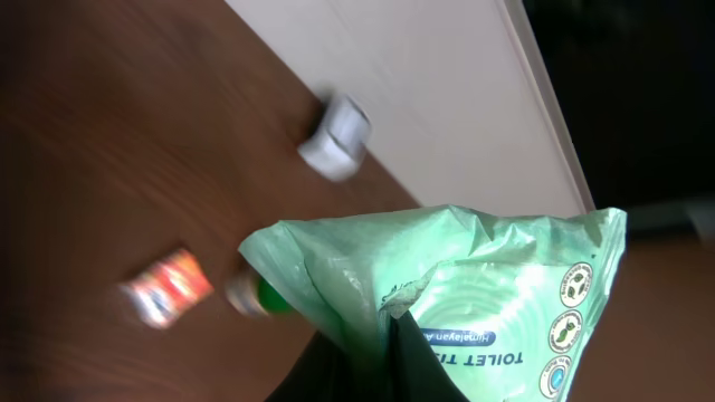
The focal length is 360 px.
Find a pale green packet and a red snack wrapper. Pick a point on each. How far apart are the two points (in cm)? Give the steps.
Pale green packet: at (499, 280), depth ≈ 9.9 cm
Red snack wrapper: at (172, 286), depth ≈ 43.0 cm
Difference in the image plane ≈ 27.3 cm
Depth difference = 43.0 - 9.9 = 33.1 cm
Distance = √(difference in the image plane² + depth difference²) = √(27.3² + 33.1²) = 42.9 cm
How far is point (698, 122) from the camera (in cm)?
67.4
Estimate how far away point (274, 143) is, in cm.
59.9
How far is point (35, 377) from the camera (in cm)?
32.1
